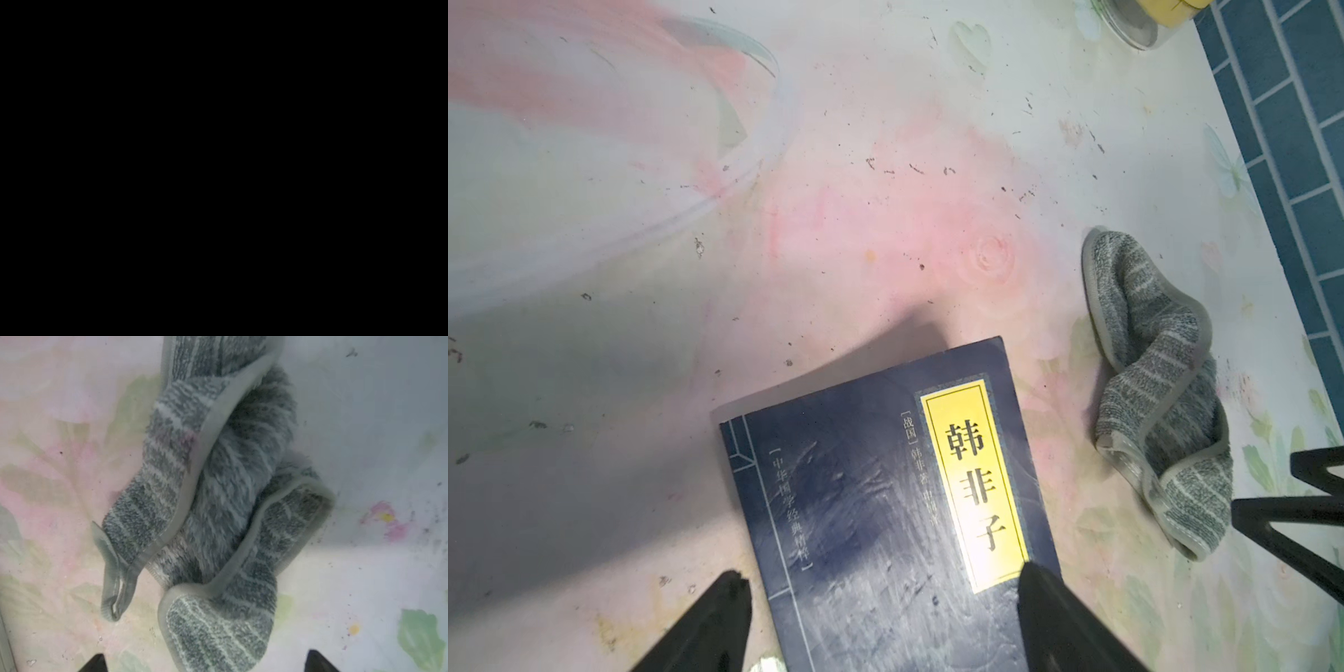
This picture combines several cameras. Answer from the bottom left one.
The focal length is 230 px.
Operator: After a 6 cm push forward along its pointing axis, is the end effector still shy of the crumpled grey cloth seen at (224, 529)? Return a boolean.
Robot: False
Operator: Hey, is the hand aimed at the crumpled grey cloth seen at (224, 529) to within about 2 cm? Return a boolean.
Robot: False
